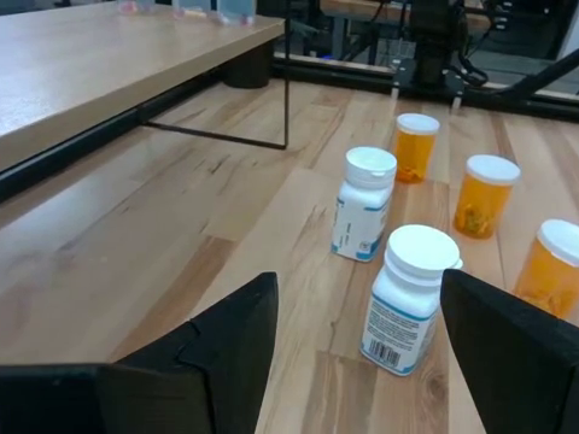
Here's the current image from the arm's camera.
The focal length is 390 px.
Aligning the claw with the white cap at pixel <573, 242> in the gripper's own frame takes 0.151 m to the right and 0.044 m down.
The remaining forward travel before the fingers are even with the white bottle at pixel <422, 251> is 0.095 m.
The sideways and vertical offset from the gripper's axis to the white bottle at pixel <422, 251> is 0.043 m to the right and 0.032 m down.
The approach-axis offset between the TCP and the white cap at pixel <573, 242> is 0.135 m.
